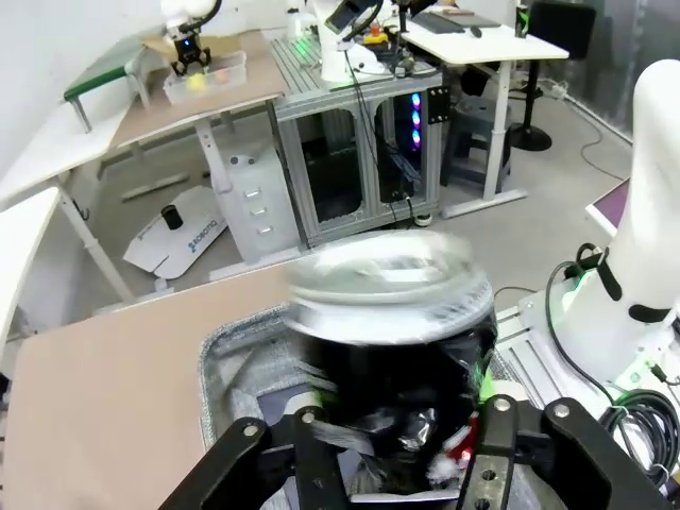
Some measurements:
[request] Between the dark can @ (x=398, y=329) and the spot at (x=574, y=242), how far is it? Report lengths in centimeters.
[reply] 182 centimeters
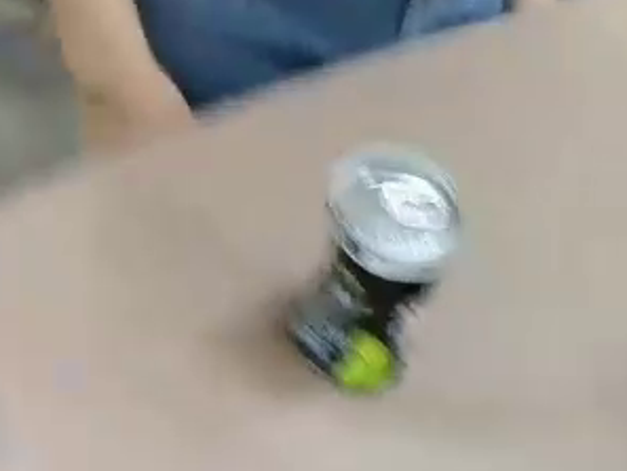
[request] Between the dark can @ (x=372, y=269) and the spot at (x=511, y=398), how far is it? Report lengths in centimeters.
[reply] 16 centimeters
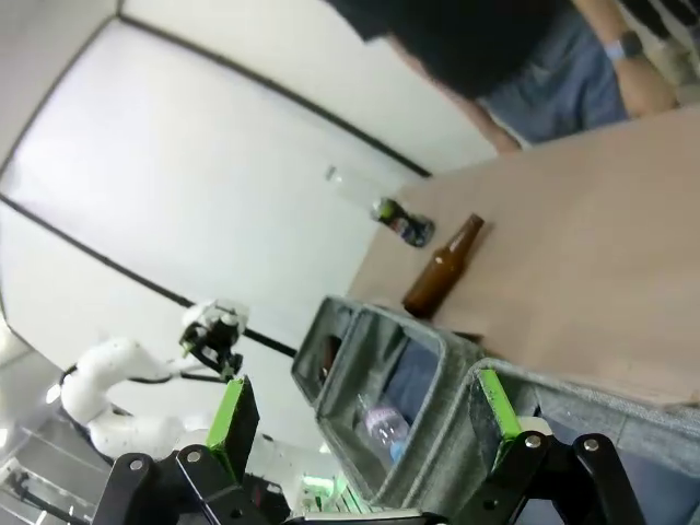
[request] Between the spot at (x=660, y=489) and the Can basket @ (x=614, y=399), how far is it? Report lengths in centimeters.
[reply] 10 centimeters
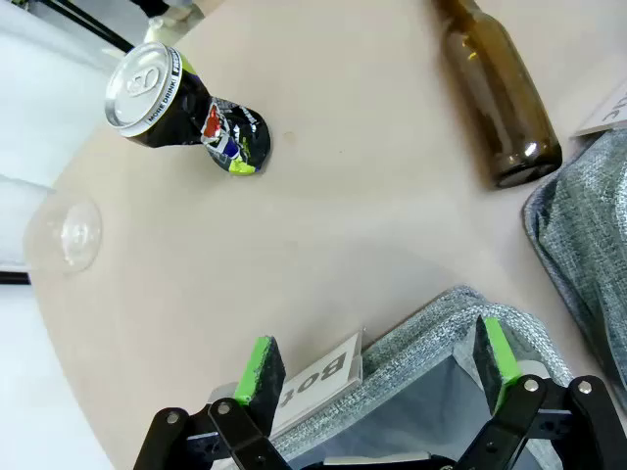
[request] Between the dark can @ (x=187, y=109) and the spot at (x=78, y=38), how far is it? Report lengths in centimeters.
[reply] 126 centimeters
